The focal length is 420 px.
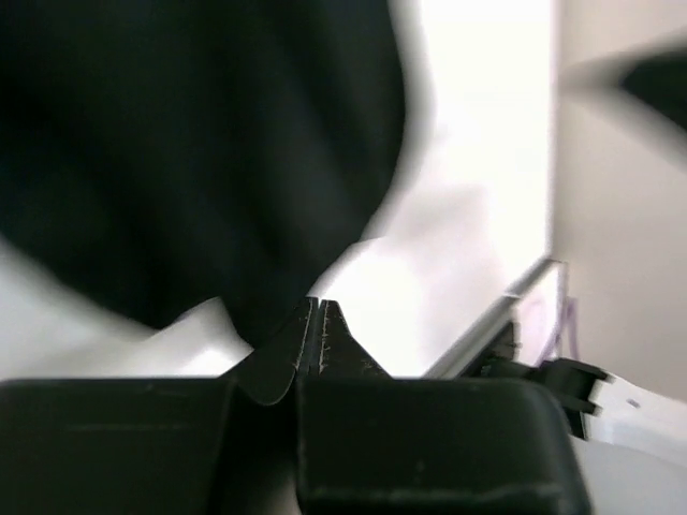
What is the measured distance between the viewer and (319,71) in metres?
0.260

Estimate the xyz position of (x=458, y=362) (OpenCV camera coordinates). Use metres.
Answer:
(0.159, 0.130, 0.542)

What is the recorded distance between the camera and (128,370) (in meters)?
0.243

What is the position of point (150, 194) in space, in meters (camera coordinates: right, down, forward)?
(-0.091, -0.033, 0.206)

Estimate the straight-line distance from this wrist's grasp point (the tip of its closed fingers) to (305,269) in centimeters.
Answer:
13.0

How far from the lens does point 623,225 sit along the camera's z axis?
648 mm

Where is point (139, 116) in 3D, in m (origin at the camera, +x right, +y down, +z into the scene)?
(-0.092, -0.068, 0.196)

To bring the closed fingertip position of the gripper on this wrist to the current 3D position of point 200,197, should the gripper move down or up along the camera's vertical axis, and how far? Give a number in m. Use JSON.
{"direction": "up", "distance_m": 0.050}

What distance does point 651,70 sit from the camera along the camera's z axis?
18.9 centimetres

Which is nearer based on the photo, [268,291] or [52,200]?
[52,200]

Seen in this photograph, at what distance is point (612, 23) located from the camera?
1.819ft

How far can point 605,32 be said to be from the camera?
0.563 m

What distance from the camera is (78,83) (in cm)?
18.5

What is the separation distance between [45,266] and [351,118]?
0.198 meters

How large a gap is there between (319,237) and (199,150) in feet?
0.318

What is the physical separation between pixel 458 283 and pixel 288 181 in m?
0.316

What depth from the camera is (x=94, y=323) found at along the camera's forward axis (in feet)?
0.739

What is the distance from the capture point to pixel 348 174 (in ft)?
0.949

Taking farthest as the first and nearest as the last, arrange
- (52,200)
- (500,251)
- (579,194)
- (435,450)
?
(579,194)
(500,251)
(52,200)
(435,450)

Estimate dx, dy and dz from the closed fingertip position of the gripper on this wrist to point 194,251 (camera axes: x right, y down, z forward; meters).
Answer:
(-0.071, -0.022, 0.079)

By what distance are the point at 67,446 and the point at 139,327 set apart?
8.95 inches

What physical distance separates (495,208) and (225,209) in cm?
40.7

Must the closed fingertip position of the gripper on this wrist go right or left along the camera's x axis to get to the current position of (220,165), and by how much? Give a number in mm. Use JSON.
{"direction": "left", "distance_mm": 56}

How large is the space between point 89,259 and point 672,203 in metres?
0.720

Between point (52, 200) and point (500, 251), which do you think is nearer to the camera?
point (52, 200)

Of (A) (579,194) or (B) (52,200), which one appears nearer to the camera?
(B) (52,200)

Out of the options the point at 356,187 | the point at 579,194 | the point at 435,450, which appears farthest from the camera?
the point at 579,194
